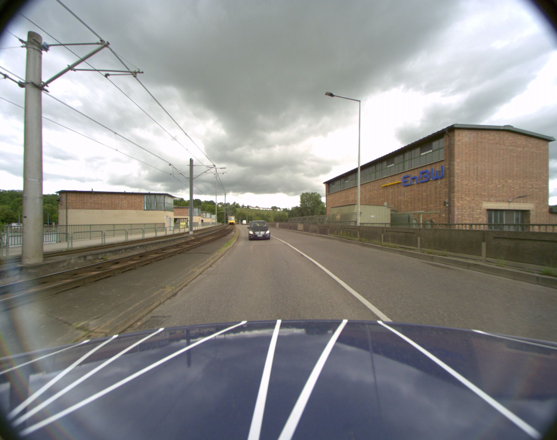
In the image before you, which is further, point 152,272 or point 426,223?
point 426,223

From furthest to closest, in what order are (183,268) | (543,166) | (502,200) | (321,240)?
(543,166) → (502,200) → (321,240) → (183,268)

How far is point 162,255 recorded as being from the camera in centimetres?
933

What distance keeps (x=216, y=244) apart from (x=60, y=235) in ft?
26.1

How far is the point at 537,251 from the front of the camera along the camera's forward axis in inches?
175

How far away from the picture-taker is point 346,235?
13.1 meters

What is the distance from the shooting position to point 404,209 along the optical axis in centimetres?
2008

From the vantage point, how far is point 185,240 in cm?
1561

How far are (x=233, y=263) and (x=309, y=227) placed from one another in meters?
13.4

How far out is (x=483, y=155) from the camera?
52.5 ft

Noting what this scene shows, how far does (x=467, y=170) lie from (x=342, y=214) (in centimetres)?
1018

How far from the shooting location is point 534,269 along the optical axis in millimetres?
4471

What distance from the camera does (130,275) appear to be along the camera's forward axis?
5.52 m

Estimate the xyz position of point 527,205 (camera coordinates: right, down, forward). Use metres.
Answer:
(21.74, -1.48, 17.16)

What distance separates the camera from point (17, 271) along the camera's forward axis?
5.44 m

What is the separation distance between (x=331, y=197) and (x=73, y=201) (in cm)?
3792

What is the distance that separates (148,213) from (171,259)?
25022 mm

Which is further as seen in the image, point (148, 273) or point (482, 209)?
point (482, 209)

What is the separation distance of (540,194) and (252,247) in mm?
25931

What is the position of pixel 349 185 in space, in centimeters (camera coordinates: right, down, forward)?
(1081, -570, 3025)

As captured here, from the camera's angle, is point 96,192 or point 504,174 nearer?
point 504,174

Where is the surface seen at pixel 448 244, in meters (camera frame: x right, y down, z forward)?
(5.60, 0.75, 6.50)

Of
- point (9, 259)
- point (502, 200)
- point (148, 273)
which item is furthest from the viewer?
point (502, 200)
